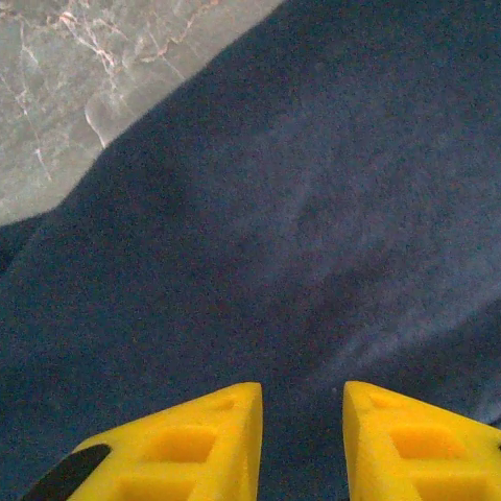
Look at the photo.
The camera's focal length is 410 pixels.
1. Lining up with the navy cloth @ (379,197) — what's the left/right and up/down move for the gripper (mm)? Just the number. Use signs: + is right and down.
+21, -35
2. gripper pushed 70mm where it points... still short of the navy cloth?
No.
